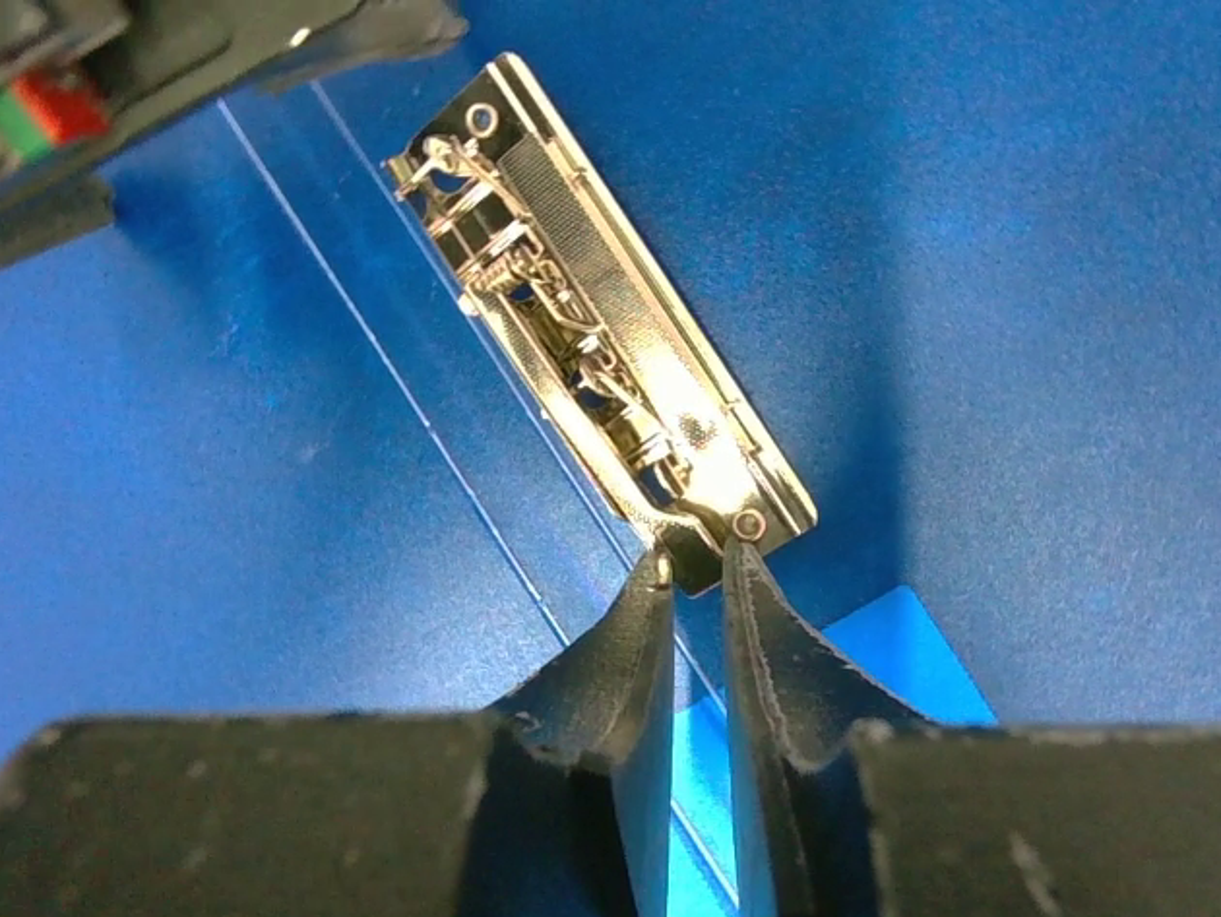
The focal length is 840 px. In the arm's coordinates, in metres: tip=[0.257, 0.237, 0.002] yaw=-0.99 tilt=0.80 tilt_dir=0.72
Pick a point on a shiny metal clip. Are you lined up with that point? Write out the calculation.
Shiny metal clip: pixel (572, 299)
Where the gripper would land if it went straight down: (702, 564)
Gap right in the image ≈ -0.022 m
Gap up in the image ≈ 0.047 m
Image right, in the arm's axes = (cos(yaw), sin(yaw)) = (cos(-0.99), sin(-0.99)) = (0.549, -0.836)
Image up, in the arm's axes = (-sin(yaw), cos(yaw)) = (0.836, 0.549)
Move = gap right * image right + gap up * image up = -0.022 * (0.549, -0.836) + 0.047 * (0.836, 0.549) = (0.027, 0.044) m
Goal = tip + move = (0.257, 0.237) + (0.027, 0.044) = (0.284, 0.281) m
Length of the move = sqrt(0.027^2 + 0.044^2) = 0.052 m
Lined up (within 0.02 m)? 0.052 >= 0.02, so no
